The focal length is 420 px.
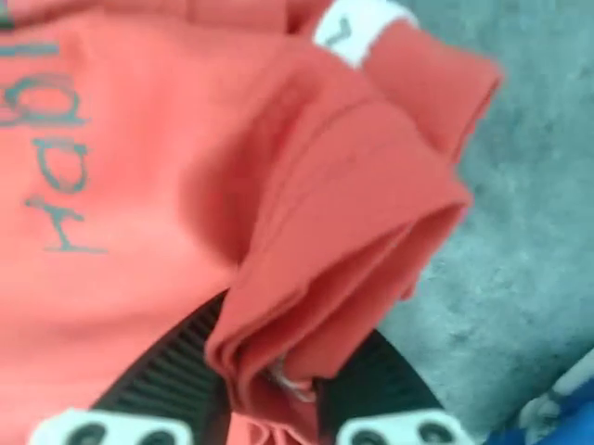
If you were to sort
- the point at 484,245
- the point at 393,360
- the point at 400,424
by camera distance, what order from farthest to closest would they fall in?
the point at 484,245
the point at 393,360
the point at 400,424

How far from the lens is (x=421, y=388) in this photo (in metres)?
0.09

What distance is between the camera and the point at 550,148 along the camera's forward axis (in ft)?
0.33

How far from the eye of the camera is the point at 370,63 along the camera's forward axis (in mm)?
83

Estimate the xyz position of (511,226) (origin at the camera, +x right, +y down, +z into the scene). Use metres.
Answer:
(0.056, 0.001, 0.114)

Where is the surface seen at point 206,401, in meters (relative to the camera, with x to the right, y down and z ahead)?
(-0.020, 0.036, 0.084)

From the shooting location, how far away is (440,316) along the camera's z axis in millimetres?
135

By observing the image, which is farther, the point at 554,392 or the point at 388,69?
the point at 554,392

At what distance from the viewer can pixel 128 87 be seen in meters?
0.09

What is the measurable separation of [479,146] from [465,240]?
0.03 meters

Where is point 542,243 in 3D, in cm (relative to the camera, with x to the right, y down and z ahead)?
(6.6, 0.6, 11.7)

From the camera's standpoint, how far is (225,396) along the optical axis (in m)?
0.10

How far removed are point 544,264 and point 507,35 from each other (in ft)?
0.22

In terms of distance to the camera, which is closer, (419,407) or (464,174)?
(419,407)

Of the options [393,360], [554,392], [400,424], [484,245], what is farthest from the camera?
[554,392]

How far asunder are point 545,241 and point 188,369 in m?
0.10

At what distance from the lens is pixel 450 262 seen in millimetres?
122

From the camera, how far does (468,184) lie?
0.350 ft

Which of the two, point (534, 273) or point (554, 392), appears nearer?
point (534, 273)

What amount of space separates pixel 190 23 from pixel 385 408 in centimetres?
8.4

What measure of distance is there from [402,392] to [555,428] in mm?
81

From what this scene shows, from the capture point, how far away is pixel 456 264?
12.2 centimetres

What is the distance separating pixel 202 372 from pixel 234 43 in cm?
6.9
